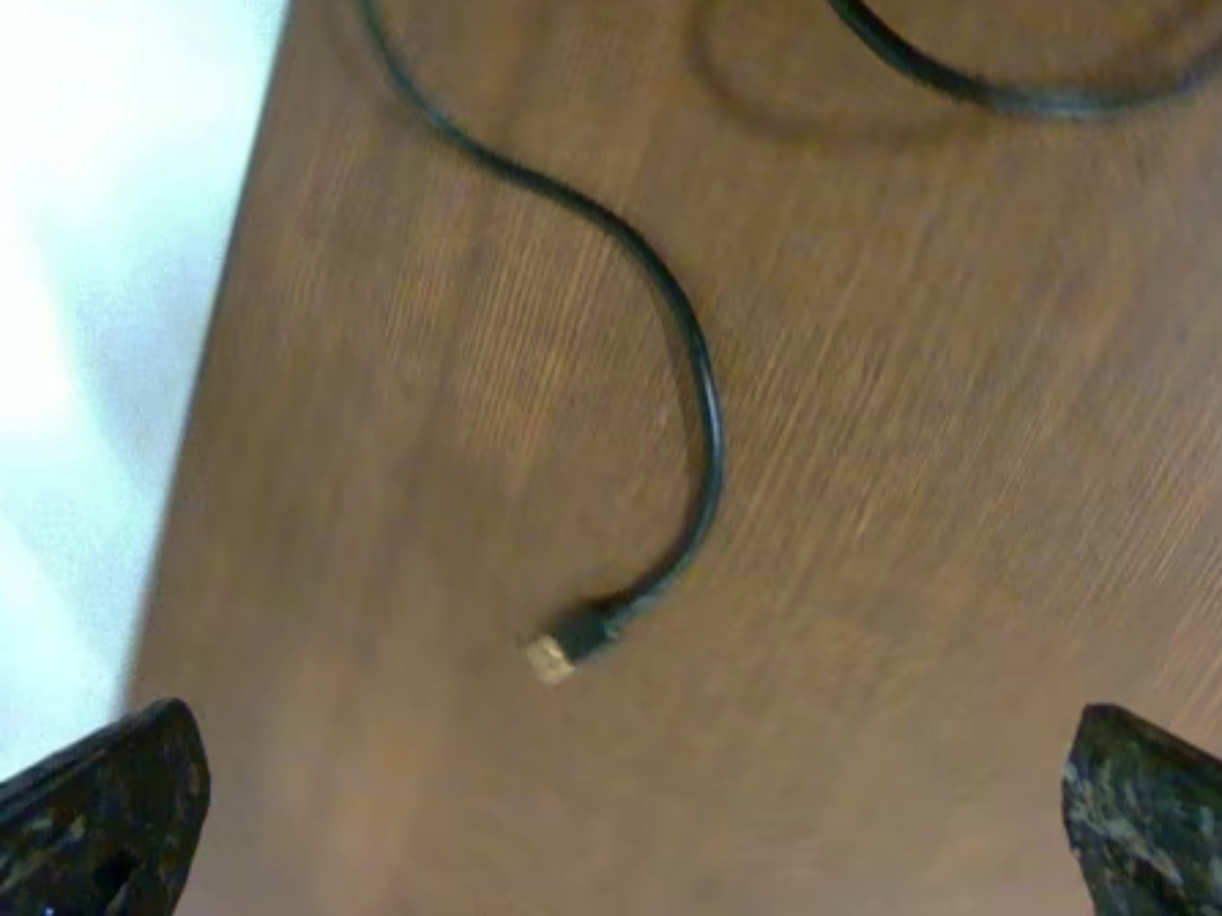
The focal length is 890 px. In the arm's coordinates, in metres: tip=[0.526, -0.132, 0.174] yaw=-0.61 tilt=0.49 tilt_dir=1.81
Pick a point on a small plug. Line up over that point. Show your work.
Small plug: at (586, 630)
Spot straight below the gripper: (866, 478)
Error right in the picture: about -0.090 m
Error up in the picture: about -0.058 m
Picture right, in the arm's axes = (cos(yaw), sin(yaw)) = (cos(-0.61), sin(-0.61)) = (0.820, -0.573)
Picture up, in the arm's axes = (-sin(yaw), cos(yaw)) = (0.573, 0.820)
Move = error right * picture right + error up * picture up = -0.090 * (0.820, -0.573) + (-0.058) * (0.573, 0.820) = (-0.107, 0.004) m
Target = tip + move = (0.526, -0.132) + (-0.107, 0.004) = (0.419, -0.128) m
Length of the move = sqrt((-0.107)^2 + 0.004^2) = 0.107 m
Already lined up (within 0.02 m)? 0.107 >= 0.02, so no
